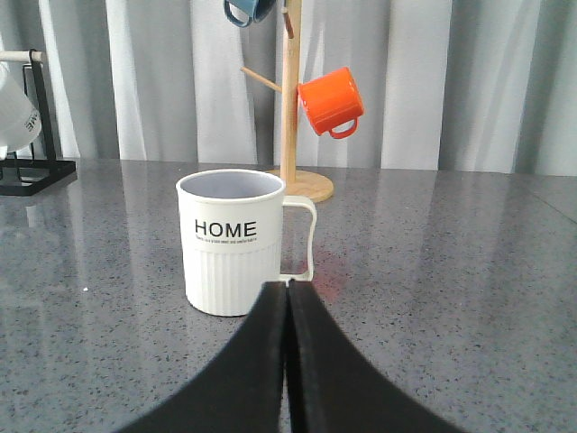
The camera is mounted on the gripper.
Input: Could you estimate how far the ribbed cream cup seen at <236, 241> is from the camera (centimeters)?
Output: That's 31.1 cm.
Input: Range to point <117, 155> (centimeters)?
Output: Somewhere near 78.9 cm.
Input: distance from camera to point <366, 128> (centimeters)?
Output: Maybe 74.2 cm.
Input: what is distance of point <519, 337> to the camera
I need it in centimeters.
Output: Around 32.2 cm.
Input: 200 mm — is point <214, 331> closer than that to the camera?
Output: No.
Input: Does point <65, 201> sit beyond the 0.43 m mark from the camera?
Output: Yes.
